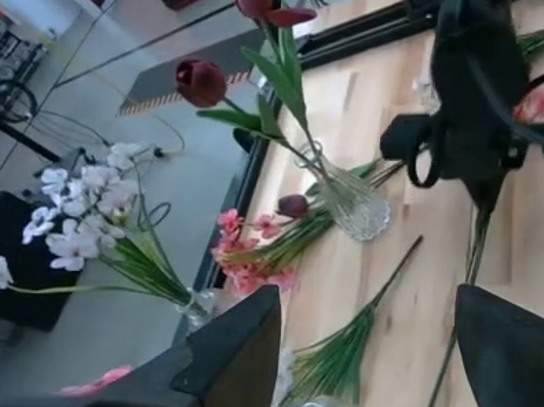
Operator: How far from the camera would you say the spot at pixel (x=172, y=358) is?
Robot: About 70 mm
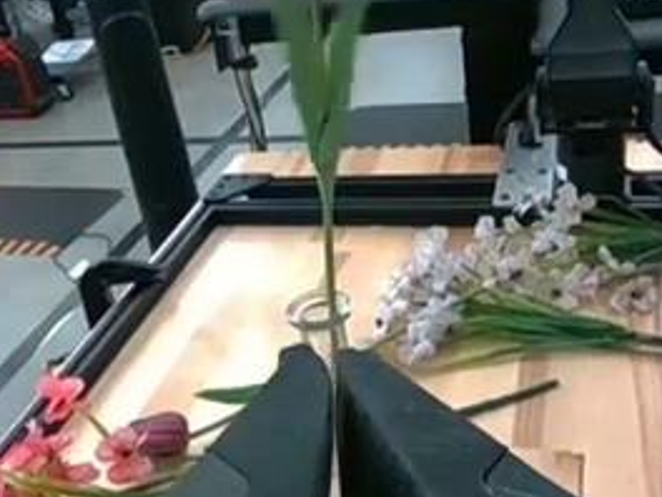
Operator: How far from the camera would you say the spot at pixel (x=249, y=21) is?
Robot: About 1091 mm
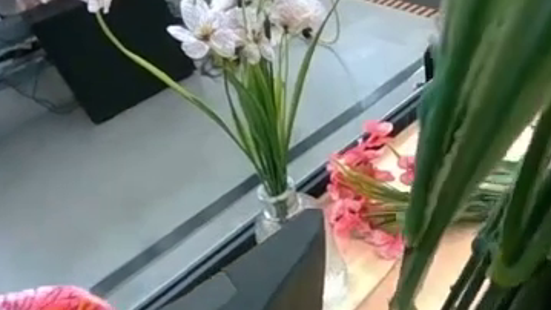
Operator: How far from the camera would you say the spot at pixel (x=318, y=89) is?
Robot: About 2344 mm
